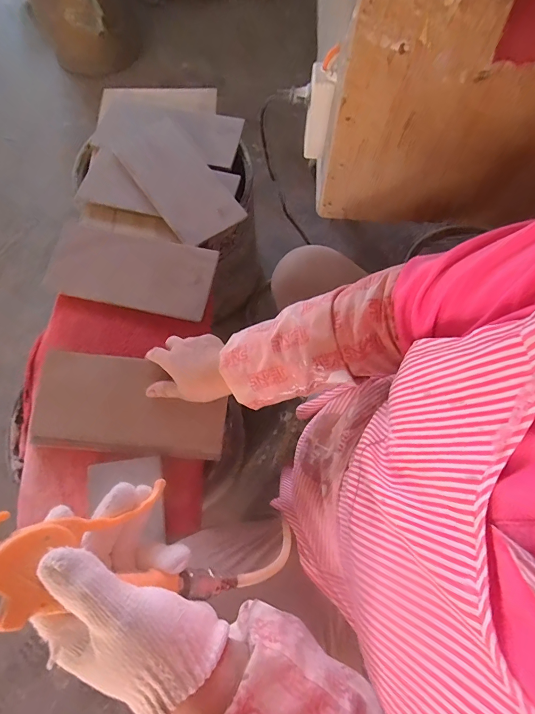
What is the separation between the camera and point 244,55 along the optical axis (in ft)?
5.221

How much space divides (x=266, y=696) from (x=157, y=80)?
5.726ft

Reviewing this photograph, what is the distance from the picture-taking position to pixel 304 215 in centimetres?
106.6

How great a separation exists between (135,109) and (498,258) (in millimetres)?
728

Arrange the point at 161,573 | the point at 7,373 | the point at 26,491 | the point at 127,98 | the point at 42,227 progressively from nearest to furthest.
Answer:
1. the point at 161,573
2. the point at 26,491
3. the point at 127,98
4. the point at 7,373
5. the point at 42,227

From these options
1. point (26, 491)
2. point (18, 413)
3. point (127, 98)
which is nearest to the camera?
point (26, 491)

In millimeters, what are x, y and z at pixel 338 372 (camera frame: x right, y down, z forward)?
(78, 17, 404)

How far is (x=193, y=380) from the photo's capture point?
1.607 feet

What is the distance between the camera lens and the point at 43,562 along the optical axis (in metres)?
0.210

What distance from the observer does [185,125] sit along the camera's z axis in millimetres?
693

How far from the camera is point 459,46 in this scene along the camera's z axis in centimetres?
37.5

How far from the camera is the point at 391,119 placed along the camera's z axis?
455 mm

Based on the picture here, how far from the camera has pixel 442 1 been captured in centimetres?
33.8

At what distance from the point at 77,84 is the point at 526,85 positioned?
1.505m

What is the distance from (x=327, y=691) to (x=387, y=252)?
1.094m

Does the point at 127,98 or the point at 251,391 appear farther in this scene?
the point at 127,98

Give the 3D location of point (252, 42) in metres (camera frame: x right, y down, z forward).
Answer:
(-0.061, -1.313, 1.531)

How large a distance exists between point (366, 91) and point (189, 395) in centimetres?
42.3

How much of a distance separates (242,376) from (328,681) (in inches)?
11.08

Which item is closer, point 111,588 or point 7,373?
point 111,588

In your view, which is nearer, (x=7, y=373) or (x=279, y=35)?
(x=7, y=373)

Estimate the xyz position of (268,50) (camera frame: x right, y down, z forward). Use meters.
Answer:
(0.006, -1.279, 1.528)

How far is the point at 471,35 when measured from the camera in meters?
0.365
